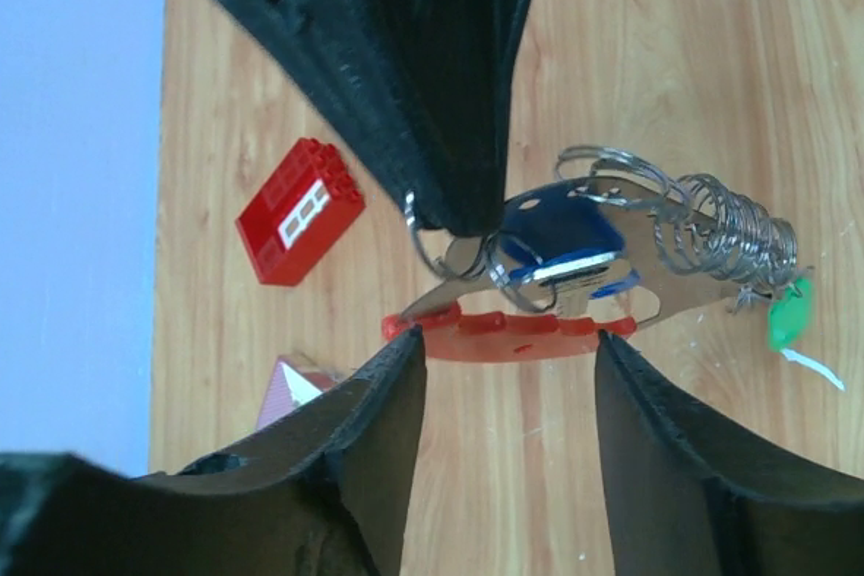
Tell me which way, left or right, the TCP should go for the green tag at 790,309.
My answer: right.
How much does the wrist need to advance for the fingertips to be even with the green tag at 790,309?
3.5 in from the fingertips.
